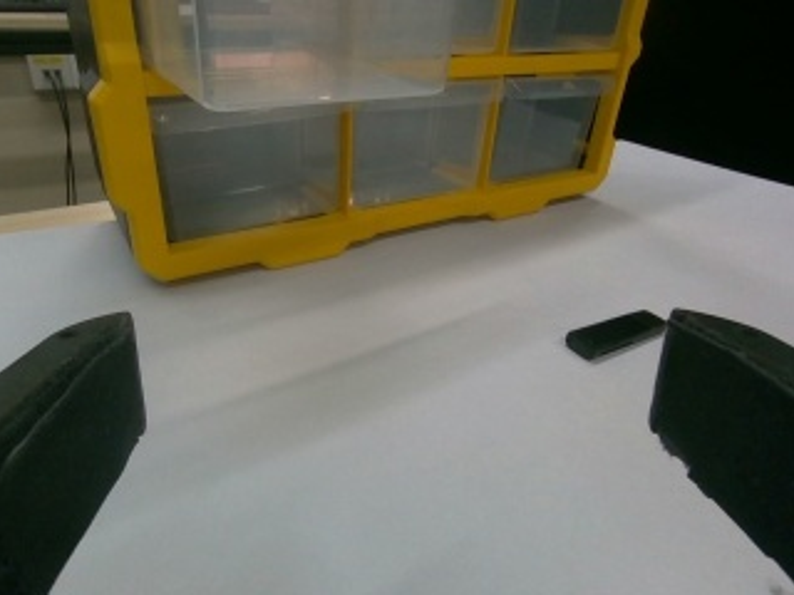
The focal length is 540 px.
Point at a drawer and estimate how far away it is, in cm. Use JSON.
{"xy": [298, 50], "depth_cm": 20.9}
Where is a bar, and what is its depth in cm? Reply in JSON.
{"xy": [619, 335], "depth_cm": 28.4}
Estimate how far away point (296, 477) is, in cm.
20.5
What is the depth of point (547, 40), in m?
0.383
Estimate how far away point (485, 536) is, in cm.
18.7
